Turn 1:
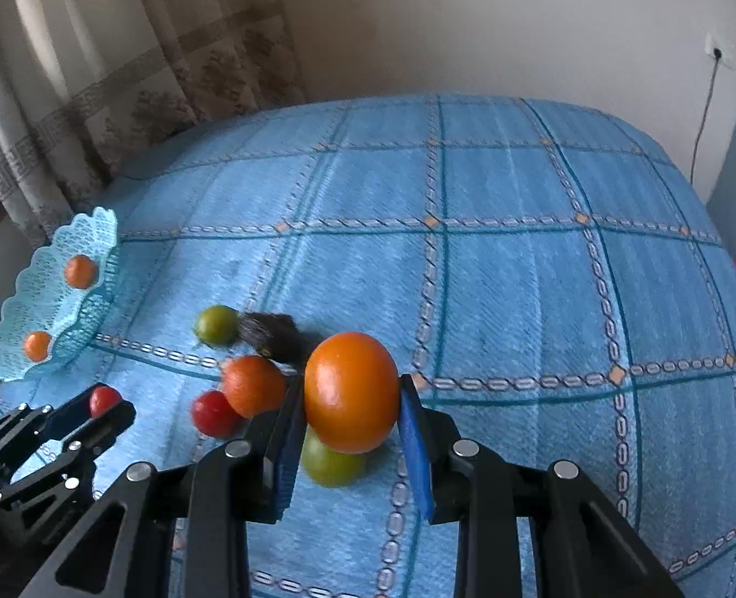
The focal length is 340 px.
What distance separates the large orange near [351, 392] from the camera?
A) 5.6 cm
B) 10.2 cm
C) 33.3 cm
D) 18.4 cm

B

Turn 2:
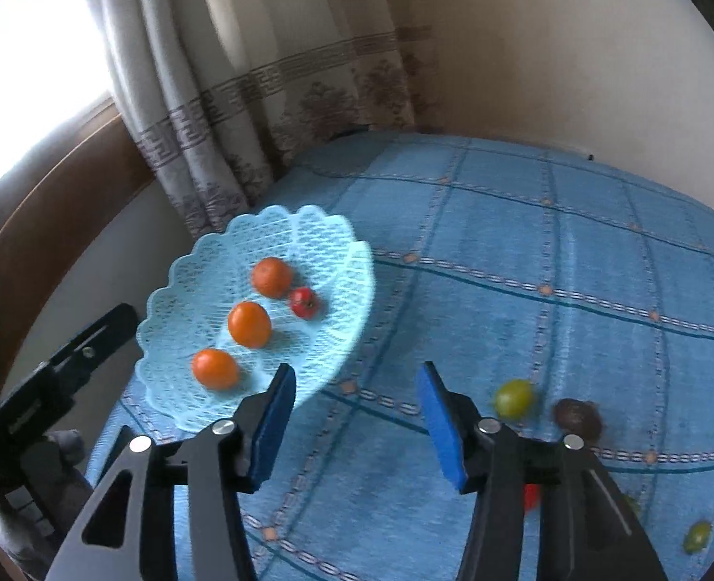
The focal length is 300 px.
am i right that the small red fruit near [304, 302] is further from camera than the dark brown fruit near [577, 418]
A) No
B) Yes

B

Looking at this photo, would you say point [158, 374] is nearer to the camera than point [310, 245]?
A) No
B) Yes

B

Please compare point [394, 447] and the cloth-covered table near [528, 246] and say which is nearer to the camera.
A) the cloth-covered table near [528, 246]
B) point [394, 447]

B

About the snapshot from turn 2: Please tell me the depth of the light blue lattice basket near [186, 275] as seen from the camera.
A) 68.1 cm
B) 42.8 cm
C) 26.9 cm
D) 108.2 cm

C

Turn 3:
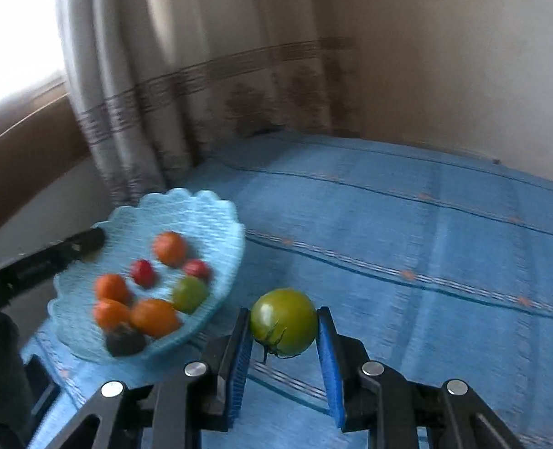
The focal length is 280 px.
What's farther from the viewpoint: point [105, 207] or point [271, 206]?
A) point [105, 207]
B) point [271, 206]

A

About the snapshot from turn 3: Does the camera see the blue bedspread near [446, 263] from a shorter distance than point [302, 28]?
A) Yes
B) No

A

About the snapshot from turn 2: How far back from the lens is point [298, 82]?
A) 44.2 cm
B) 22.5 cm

A

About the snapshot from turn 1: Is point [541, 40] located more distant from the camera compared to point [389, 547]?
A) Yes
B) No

A

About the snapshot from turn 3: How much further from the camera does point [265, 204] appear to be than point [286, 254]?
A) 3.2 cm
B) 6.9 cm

B

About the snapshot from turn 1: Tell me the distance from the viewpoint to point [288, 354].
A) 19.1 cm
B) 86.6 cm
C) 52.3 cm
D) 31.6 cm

A

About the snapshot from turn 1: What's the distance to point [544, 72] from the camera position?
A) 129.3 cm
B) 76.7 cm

B

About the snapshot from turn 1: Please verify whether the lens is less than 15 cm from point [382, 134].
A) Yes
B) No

B

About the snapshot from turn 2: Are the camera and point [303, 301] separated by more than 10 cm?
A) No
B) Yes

B

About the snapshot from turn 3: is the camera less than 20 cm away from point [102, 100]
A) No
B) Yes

A

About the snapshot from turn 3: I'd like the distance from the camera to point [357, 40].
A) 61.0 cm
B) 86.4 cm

B

